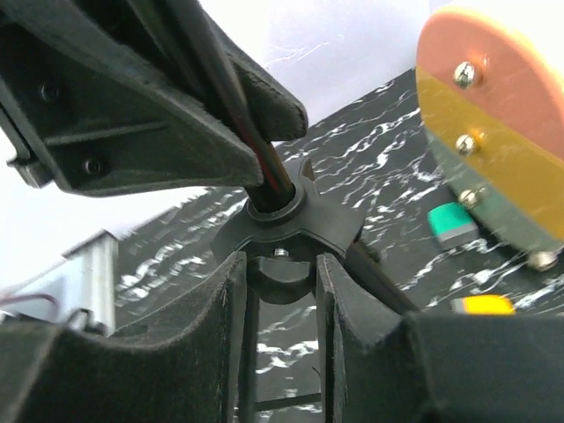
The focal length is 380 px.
Checking: how far is the surface at <245, 206> from my camera right now?
[A] 7 inches
[B] 5 inches
[A]
Estimate the distance from the camera to the surface at <462, 149>.
[A] 14 inches
[B] 21 inches
[A]
Length of the straight line joining the tripod hub near <289, 221> and the surface at <339, 32>?
[A] 24 inches
[B] 13 inches
[C] 44 inches
[D] 7 inches
[A]
Which of the surface at <347, 298> and the tripod hub near <289, 221> is the camera farther from?
[A] the surface at <347, 298>
[B] the tripod hub near <289, 221>
[B]
Find out if the surface at <108, 306> is farther than 50 inches from the camera
[A] Yes
[B] No
[B]
How far does the camera sit from the surface at <339, 32>?
[A] 26 inches
[B] 12 inches
[A]
Quick sanity check: the surface at <210, 268> more than 50 inches out from the camera?
[A] No
[B] Yes
[A]
